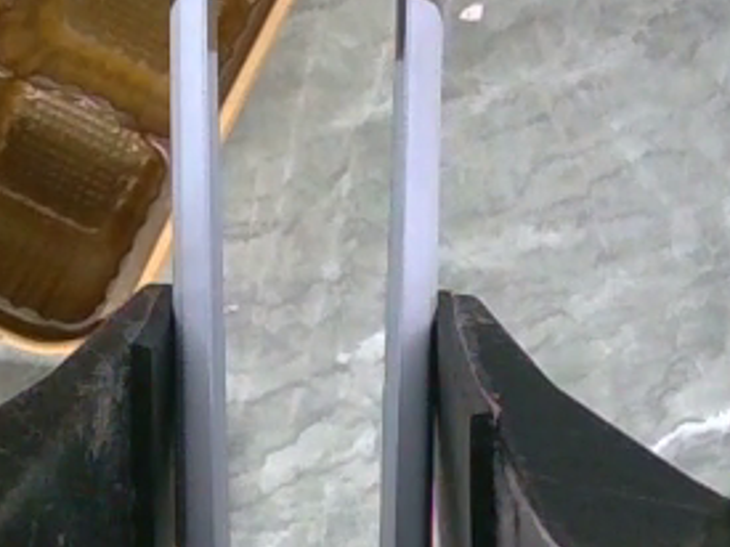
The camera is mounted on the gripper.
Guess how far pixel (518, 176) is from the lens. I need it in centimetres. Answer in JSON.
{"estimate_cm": 28.5}
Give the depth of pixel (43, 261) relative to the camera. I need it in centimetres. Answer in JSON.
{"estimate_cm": 24.7}
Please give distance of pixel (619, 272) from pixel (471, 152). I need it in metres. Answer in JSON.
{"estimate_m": 0.049}
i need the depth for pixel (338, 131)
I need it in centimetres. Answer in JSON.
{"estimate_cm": 27.8}
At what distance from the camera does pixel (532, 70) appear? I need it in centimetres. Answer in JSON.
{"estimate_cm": 27.8}
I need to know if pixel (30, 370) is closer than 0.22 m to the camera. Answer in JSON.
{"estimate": false}
